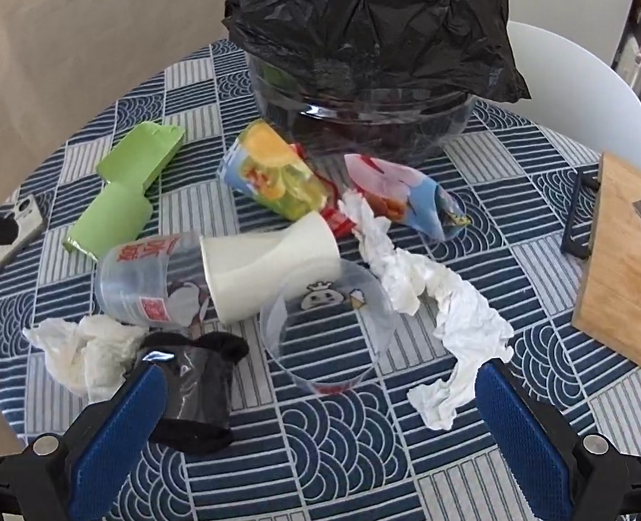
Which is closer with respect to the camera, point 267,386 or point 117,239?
point 267,386

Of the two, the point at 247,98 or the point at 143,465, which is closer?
the point at 143,465

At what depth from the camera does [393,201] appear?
0.305 metres

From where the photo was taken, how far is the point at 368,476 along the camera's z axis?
0.217 meters

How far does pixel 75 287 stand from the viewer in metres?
0.306

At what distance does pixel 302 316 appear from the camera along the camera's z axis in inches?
11.15

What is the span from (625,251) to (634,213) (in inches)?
2.51

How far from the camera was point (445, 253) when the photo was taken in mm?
307

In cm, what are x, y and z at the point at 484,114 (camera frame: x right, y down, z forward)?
(20.1, -17.7, 41.4)

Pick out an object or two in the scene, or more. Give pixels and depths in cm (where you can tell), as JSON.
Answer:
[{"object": "cutting board", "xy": [629, 291], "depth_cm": 25.5}, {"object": "long tissue", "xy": [442, 316], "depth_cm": 25.9}, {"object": "clear tub", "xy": [330, 329]}, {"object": "black cup", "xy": [199, 391], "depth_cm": 20.6}]

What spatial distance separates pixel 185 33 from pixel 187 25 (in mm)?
19

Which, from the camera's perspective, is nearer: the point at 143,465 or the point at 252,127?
the point at 143,465

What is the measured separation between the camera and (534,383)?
0.791 ft

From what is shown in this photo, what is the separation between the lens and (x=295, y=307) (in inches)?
10.70

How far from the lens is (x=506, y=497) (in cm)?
19.9

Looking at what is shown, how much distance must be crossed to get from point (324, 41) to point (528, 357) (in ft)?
0.888

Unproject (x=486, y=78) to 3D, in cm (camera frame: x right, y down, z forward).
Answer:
(12.4, -13.5, 24.3)

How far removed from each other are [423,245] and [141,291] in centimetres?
22.1
